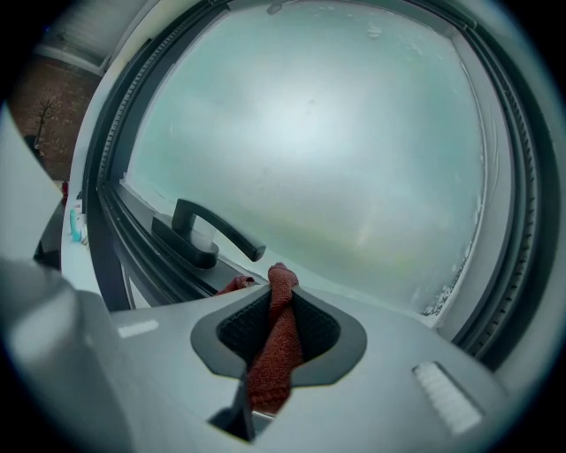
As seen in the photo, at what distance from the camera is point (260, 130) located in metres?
0.140

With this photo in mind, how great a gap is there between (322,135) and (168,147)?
265 millimetres

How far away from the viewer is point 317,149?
0.420ft

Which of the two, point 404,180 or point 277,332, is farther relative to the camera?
point 404,180

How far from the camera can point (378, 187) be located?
117 millimetres

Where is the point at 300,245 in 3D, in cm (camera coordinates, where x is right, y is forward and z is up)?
(1.9, 13.9, -2.5)

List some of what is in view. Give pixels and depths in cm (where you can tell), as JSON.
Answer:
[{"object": "handle", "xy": [225, 226], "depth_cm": 10.7}, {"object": "cloth", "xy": [272, 348]}]

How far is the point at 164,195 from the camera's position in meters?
0.189

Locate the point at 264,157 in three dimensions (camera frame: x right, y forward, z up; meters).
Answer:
(-0.020, 0.141, 0.072)

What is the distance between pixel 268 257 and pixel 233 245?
47mm

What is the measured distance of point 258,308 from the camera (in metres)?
0.080

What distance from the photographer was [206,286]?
0.111 metres

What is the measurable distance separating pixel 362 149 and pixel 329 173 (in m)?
0.046

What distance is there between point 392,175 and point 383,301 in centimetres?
14.2

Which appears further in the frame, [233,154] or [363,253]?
[233,154]

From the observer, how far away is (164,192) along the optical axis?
0.189m

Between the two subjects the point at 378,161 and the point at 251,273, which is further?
the point at 251,273

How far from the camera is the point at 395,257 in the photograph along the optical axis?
0.117m
